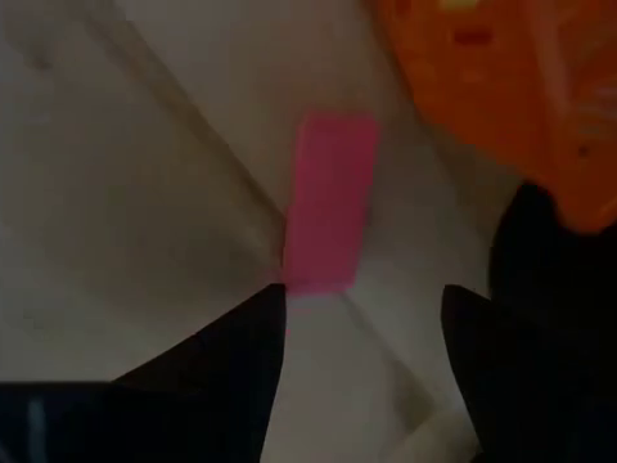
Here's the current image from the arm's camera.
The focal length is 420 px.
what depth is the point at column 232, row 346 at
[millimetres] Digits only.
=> 71
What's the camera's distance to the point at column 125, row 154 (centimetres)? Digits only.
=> 9.5
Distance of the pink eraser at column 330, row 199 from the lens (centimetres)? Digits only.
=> 11.5
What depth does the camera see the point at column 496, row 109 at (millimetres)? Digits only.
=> 83
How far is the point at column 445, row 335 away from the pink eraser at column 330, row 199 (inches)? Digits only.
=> 1.8
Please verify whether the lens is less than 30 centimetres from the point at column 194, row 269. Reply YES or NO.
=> YES
